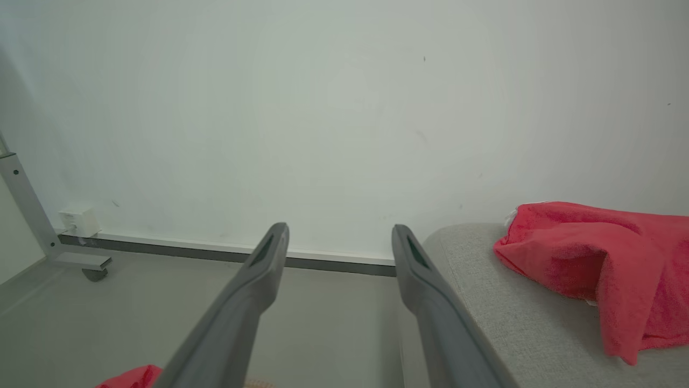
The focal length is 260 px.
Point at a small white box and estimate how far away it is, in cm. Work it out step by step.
Position in the image: (77, 217)
Edge pixels: (74, 207), (85, 237)
Span in pixels = √((85 - 74)² + (237 - 207)²) = 32 px
Physical span ≈ 9.9 cm
Depth = focal length · physical span / span in pixels = 260 · 9.9 / 32 = 80.4 cm
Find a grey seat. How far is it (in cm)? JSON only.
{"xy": [539, 326], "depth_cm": 25.7}
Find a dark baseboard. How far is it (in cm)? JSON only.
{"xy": [374, 270], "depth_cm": 81.1}
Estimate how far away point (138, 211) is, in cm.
80.9
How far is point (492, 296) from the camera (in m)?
0.307
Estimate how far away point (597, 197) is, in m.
0.633
